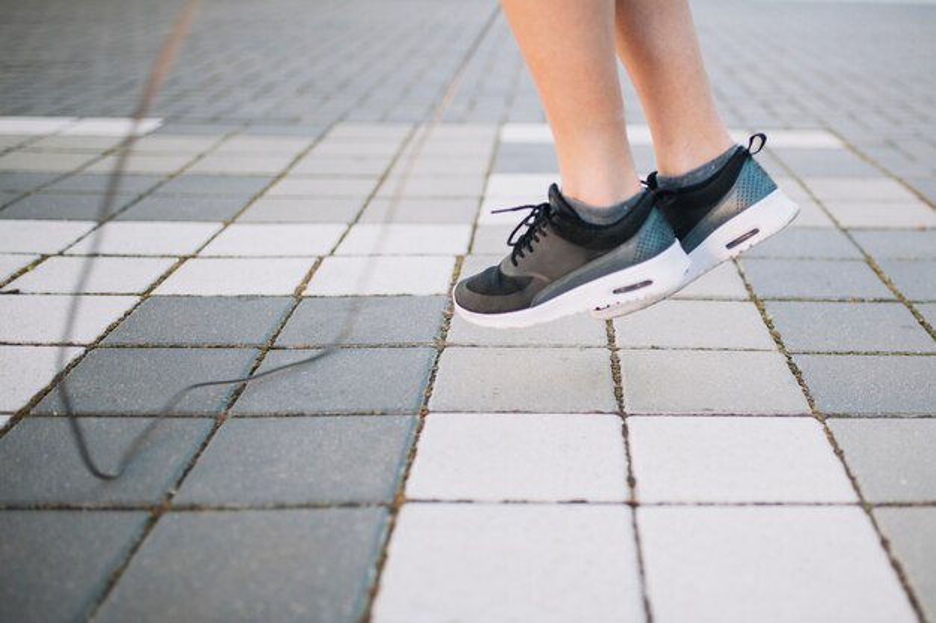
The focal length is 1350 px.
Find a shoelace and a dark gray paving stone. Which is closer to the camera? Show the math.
Shoelace: pixel (531, 229), depth ~ 146.2 cm
Dark gray paving stone: pixel (301, 460), depth ~ 130.7 cm
Compare the depths: 130.7 < 146.2
Answer: dark gray paving stone
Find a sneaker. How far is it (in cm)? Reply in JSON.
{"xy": [574, 265], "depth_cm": 142.2}
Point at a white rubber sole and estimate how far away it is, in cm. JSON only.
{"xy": [598, 293], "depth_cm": 140.8}
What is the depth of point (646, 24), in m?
1.425
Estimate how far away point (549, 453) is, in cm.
132.1
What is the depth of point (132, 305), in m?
1.665
